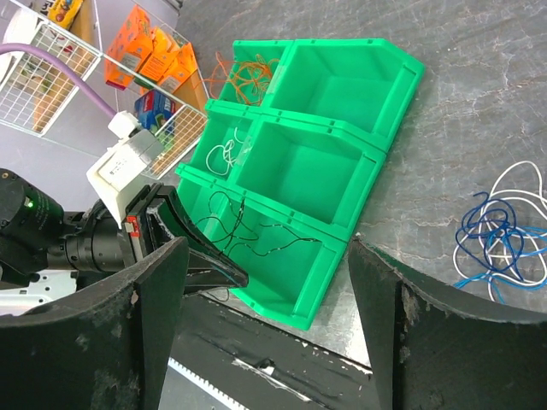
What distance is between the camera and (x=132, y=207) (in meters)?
0.28

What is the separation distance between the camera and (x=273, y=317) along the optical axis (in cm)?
40.1

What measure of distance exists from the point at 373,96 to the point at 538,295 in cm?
30.8

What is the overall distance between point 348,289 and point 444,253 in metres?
0.12

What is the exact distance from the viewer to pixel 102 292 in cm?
8.8

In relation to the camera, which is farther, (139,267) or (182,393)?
(182,393)

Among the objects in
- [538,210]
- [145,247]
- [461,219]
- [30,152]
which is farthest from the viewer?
[30,152]

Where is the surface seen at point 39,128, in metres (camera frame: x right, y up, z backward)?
(-0.394, 0.131, -0.560)

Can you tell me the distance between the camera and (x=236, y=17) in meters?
0.74

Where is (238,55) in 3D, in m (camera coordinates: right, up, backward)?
(-0.059, 0.269, -0.594)

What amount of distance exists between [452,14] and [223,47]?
46.5 cm

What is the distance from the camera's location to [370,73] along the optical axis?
46.9cm

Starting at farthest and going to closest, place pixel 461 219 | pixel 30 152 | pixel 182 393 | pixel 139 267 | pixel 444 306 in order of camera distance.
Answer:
pixel 30 152, pixel 182 393, pixel 461 219, pixel 139 267, pixel 444 306

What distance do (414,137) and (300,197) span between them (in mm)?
177

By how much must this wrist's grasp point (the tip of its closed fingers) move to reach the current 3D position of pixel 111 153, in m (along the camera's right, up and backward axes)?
(-0.120, 0.058, -0.104)

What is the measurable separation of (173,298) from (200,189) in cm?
52.4

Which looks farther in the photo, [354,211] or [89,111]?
[89,111]

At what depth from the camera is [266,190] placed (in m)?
0.53

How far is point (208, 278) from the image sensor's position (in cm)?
32.5

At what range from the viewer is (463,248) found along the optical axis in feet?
1.17

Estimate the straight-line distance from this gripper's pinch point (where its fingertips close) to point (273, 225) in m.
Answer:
0.37

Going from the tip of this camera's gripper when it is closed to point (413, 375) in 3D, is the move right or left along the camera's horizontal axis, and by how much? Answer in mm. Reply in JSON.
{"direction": "right", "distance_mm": 39}

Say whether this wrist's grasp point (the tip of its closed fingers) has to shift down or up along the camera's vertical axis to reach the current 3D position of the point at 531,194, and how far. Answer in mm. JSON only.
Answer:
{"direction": "up", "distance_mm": 29}

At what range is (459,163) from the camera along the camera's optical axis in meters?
0.39

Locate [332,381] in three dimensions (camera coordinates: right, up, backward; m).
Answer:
(0.074, -0.214, -0.404)

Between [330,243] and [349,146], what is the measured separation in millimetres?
123
